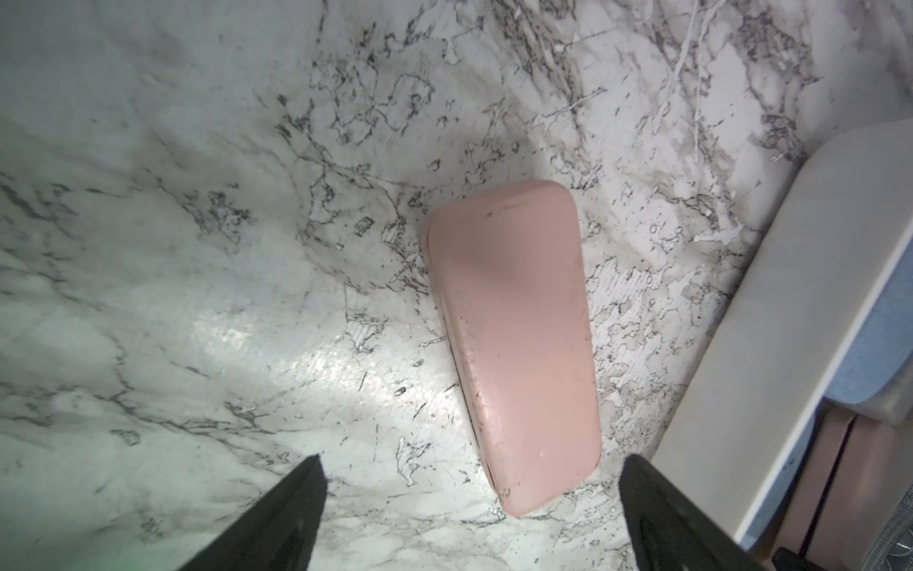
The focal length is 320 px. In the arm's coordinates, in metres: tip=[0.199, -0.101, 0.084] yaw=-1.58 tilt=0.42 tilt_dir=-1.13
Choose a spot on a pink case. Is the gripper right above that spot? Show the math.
Pink case: at (502, 241)
Going straight down, the gripper lands at: (410, 356)
Error right in the image ≈ 0.033 m
Error up in the image ≈ 0.056 m
Image right, in the arm's axes = (cos(yaw), sin(yaw)) = (cos(-1.58), sin(-1.58)) = (-0.009, -1.000)
Image up, in the arm's axes = (-sin(yaw), cos(yaw)) = (1.000, -0.009)
Move = error right * image right + error up * image up = 0.033 * (-0.009, -1.000) + 0.056 * (1.000, -0.009) = (0.056, -0.034) m
Goal = tip + move = (0.199, -0.101) + (0.056, -0.034) = (0.255, -0.135) m
Length of the move = sqrt(0.056^2 + (-0.034)^2) = 0.066 m
Lined up (within 0.02 m)? 0.066 >= 0.02, so no
